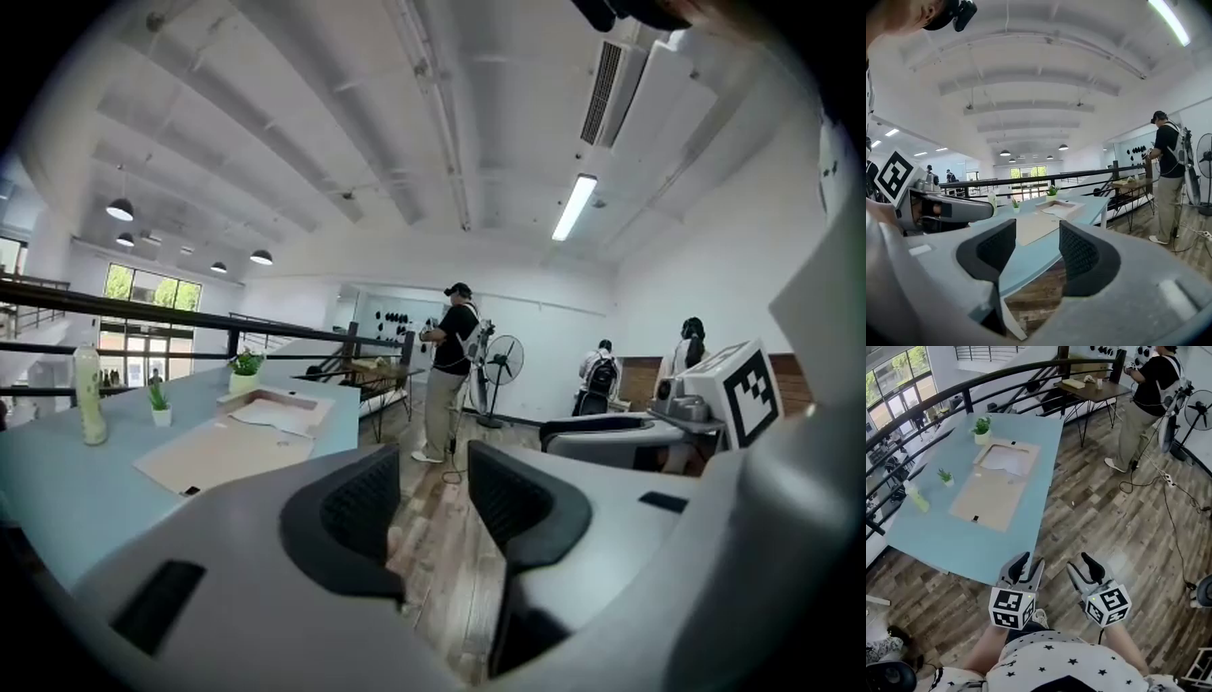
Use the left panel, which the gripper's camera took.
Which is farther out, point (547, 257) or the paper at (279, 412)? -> I think point (547, 257).
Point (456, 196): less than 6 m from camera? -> Yes.
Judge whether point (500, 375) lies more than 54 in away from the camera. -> Yes.
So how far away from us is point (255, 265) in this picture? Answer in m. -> Roughly 5.147 m from the viewpoint.
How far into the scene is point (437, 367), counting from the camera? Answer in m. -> It's 1.784 m away.
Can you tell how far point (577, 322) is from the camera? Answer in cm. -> Its depth is about 322.9 cm.
